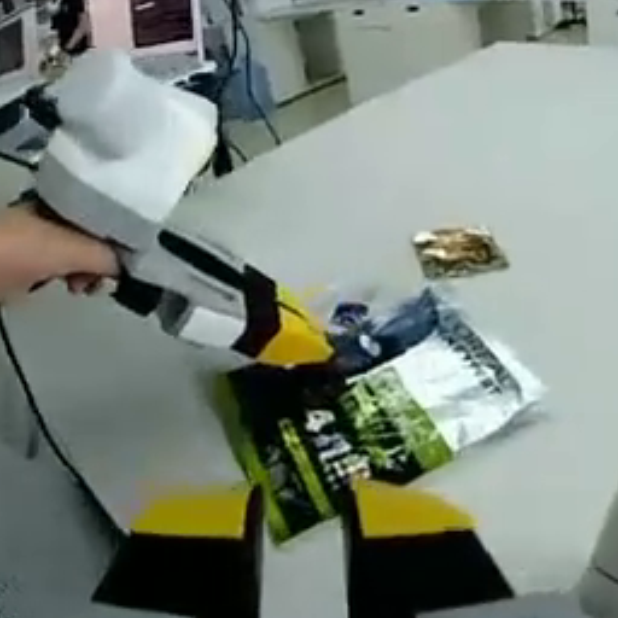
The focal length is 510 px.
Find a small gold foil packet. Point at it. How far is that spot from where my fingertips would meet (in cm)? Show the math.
Where the fingertips would meet: at (346, 464), depth ≈ 12.8 cm
Small gold foil packet: at (457, 252), depth ≈ 37.3 cm
Ahead = object depth - fingertip depth = 37.3 - 12.8 = 24.5 cm
Right of the fingertips ≈ 10.5 cm
Down from the fingertips ≈ -5.9 cm
Distance = sqrt(ahead^2 + right^2 + down^2) = sqrt(24.5^2 + 10.5^2 + (-5.9)^2) = 27.3 cm
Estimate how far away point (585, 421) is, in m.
0.217
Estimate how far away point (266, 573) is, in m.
0.192
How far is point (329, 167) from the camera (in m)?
0.572
